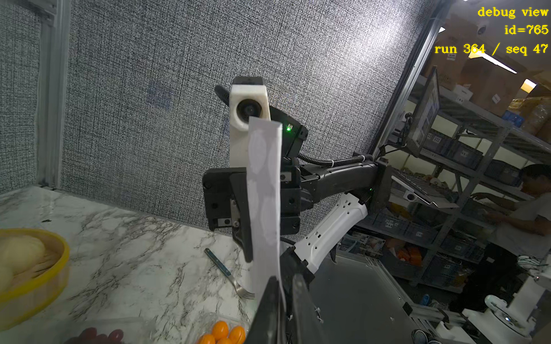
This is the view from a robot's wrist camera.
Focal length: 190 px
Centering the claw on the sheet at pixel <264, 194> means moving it one centimetre to the left and five centimetres up.
